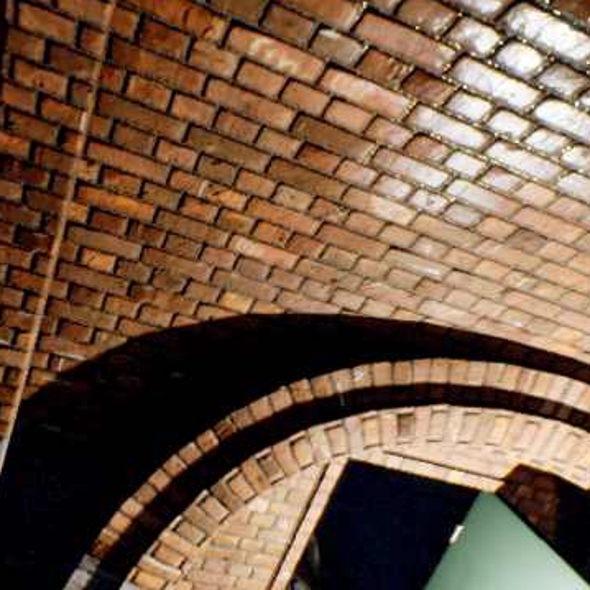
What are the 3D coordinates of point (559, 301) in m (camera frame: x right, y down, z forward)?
(1.15, 0.04, 2.59)

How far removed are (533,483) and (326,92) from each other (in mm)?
3020

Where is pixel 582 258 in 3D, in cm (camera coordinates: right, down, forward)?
(114, -14, 239)

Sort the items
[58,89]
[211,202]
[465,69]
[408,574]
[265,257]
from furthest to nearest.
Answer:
[408,574], [265,257], [211,202], [465,69], [58,89]

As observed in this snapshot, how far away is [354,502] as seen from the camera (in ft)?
17.3

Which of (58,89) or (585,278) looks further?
(585,278)

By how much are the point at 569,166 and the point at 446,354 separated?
98 centimetres

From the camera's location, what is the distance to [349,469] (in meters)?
5.53

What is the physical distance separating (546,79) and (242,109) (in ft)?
2.91

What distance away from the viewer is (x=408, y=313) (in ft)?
8.35

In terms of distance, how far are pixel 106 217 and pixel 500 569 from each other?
3026 millimetres

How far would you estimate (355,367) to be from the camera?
246 cm

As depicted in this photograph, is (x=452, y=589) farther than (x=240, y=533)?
Yes

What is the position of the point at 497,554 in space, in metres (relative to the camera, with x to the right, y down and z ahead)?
(1.19, 1.57, 3.33)

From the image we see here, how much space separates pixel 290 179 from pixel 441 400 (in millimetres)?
1329

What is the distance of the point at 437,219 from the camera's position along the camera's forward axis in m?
2.19

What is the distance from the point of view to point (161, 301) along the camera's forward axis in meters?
2.26

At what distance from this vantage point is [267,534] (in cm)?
314

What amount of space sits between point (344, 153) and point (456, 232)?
0.61m

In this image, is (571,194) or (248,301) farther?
(248,301)

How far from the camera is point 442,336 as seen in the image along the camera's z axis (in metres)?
2.67

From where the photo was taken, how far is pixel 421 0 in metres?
1.49

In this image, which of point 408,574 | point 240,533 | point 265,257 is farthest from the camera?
point 408,574
